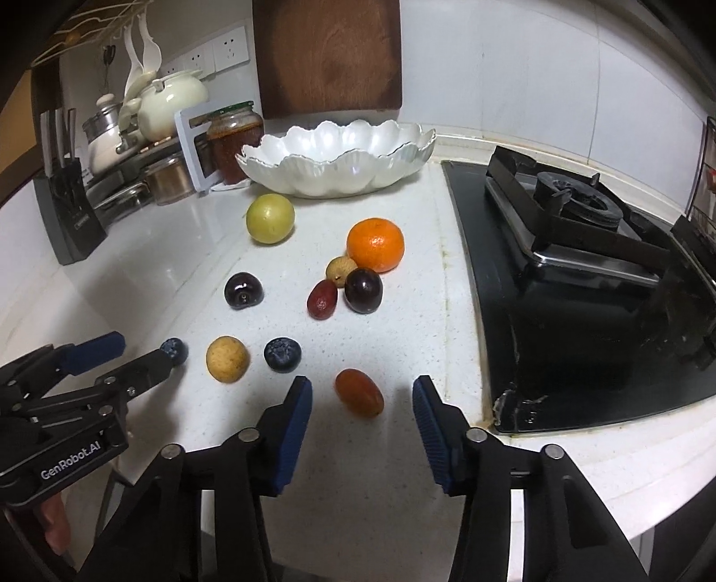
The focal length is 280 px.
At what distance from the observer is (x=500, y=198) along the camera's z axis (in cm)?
27.9

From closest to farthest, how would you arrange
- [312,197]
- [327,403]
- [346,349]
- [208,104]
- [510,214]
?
[327,403] → [346,349] → [510,214] → [312,197] → [208,104]

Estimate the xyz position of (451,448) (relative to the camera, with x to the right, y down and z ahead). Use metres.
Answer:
(0.026, 0.041, 0.071)

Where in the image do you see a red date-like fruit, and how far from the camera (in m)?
(321,299), 0.178 m

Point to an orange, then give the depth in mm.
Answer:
(375,244), 194 mm

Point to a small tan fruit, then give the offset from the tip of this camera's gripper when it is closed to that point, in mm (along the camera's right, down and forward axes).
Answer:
(341, 270), offset (-15, -63, 64)

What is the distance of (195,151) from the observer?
1.136ft

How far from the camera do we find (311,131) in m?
0.43

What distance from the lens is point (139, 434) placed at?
12.2cm

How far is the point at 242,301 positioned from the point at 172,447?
139mm

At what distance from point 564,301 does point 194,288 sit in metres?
0.32

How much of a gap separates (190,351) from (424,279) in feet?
0.60

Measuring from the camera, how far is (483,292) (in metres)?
0.19

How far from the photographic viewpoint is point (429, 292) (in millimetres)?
197

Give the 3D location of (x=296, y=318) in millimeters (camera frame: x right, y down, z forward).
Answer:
(-45, 7, 187)

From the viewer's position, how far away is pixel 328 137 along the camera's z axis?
0.43m

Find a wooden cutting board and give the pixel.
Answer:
[329,54]

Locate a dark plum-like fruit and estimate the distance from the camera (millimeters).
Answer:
[364,290], 175 millimeters

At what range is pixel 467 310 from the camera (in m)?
0.18

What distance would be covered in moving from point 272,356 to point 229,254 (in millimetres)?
157

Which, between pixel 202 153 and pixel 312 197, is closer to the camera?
pixel 312 197

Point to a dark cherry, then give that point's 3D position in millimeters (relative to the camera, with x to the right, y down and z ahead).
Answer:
[243, 290], at (-85, -13, 185)

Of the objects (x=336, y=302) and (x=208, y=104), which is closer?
(x=336, y=302)
